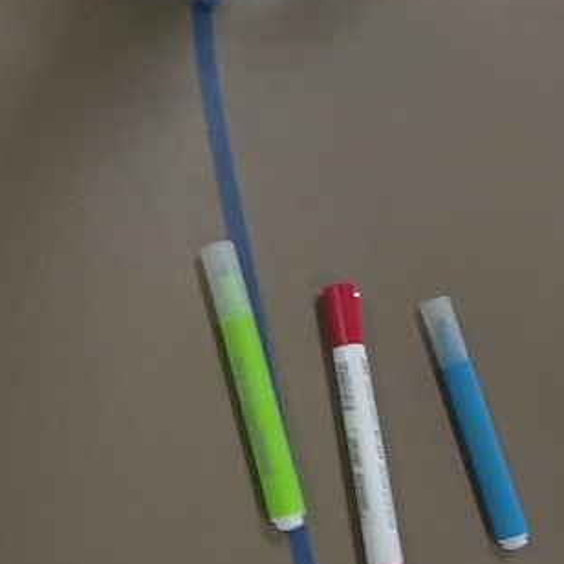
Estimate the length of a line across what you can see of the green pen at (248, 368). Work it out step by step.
Actual size ≈ 13.3 cm
Edges: (216, 242), (291, 529)
Apparent size = √((291 − 216)² + (529 − 242)²) = 297 px
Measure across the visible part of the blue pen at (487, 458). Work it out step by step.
Actual size ≈ 13.1 cm
Edges: (435, 298), (516, 547)
Apparent size = √((516 − 435)² + (547 − 298)²) = 262 px
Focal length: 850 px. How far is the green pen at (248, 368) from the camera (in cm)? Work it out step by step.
Depth = focal length × actual size ÷ apparent size = 850 × 13.3 ÷ 297 = 38.1 cm
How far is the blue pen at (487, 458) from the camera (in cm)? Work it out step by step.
Depth = focal length × actual size ÷ apparent size = 850 × 13.1 ÷ 262 = 42.5 cm
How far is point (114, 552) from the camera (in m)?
0.343
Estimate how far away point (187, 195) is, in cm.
39.3
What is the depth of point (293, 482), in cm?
37.5
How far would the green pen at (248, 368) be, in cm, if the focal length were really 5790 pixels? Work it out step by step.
Depth = focal length × actual size ÷ apparent size = 5790 × 13.3 ÷ 297 = 259.3 cm
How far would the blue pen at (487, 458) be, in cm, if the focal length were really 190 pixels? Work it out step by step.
Depth = focal length × actual size ÷ apparent size = 190 × 13.1 ÷ 262 = 9.5 cm
